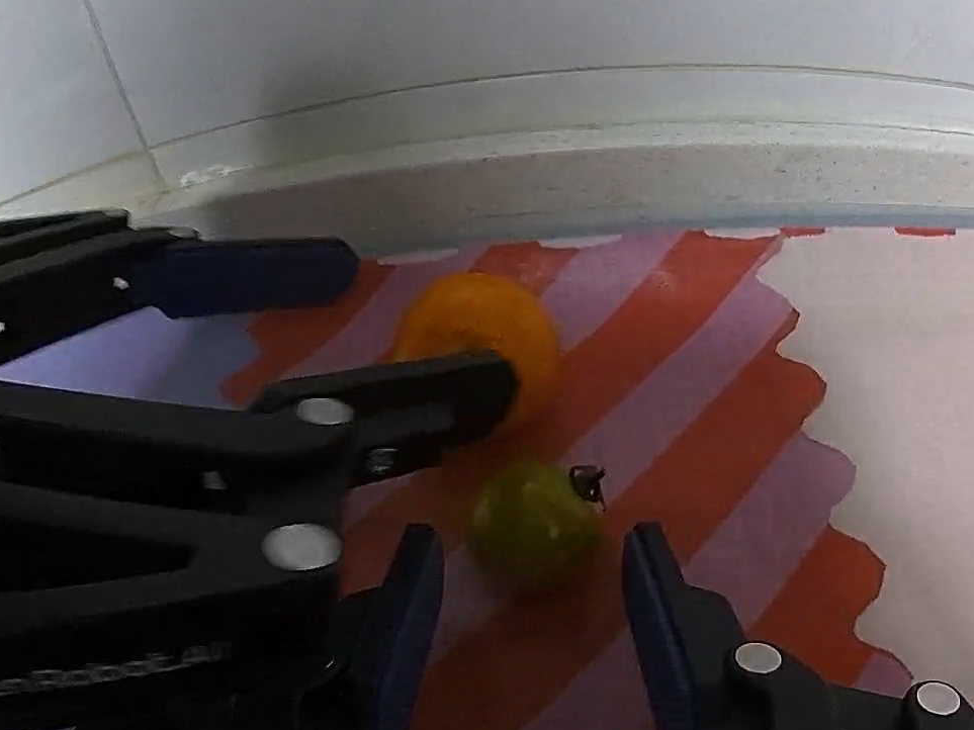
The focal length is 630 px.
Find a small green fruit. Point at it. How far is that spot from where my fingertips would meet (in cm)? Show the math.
Where the fingertips would meet: at (536, 544), depth ≈ 12.9 cm
Small green fruit: at (536, 527), depth ≈ 11.9 cm
Ahead = object depth − fingertip depth = 11.9 − 12.9 = -1.0 cm
Right of the fingertips ≈ 0.0 cm
Down from the fingertips ≈ -0.6 cm
Straight-line distance = √(ahead² + right² + down²) = √((-1.0)² + 0.0² + (-0.6)²) = 1.2 cm
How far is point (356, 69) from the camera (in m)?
0.169
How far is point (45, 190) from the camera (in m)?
0.191
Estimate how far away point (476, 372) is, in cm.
11.8
